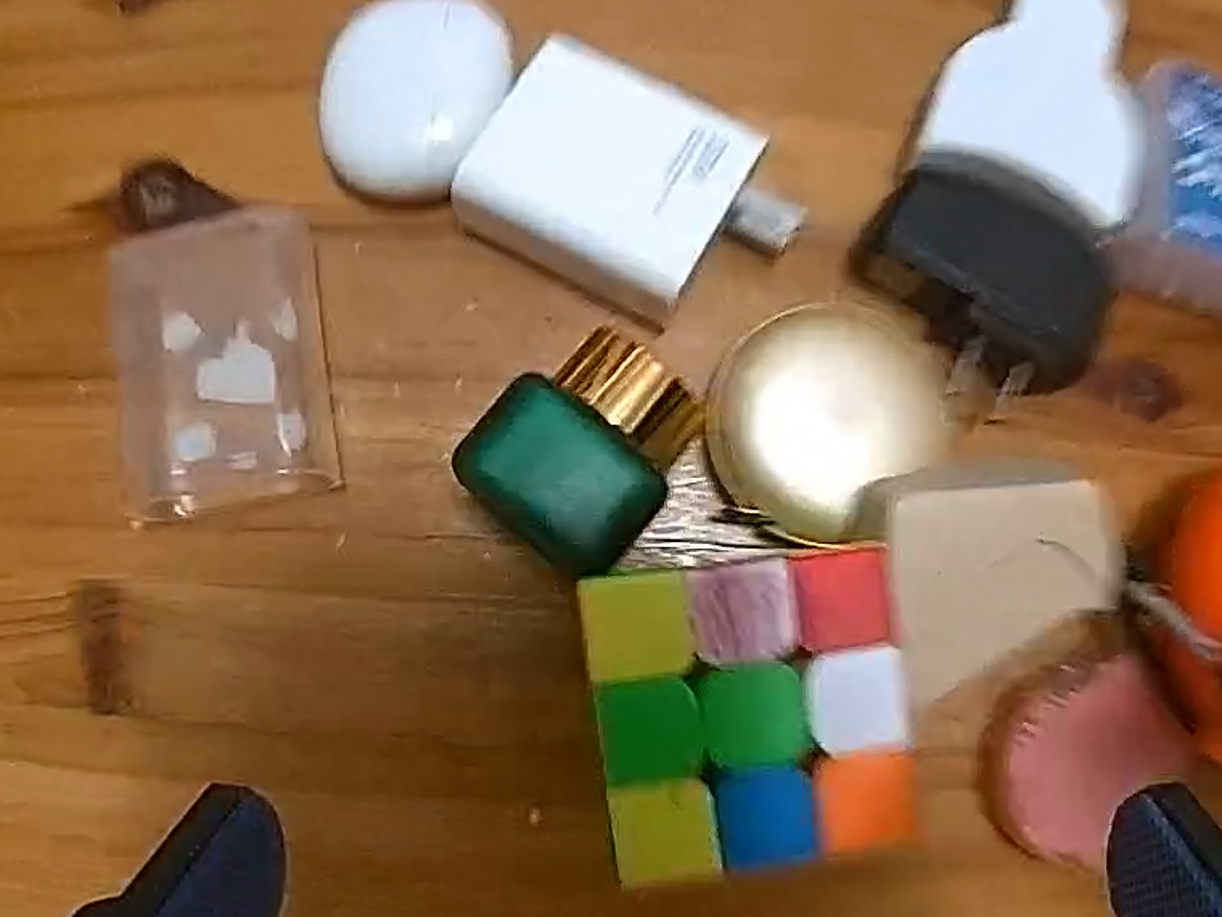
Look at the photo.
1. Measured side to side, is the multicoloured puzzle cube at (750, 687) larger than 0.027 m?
yes
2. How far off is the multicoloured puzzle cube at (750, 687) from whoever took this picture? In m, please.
0.163
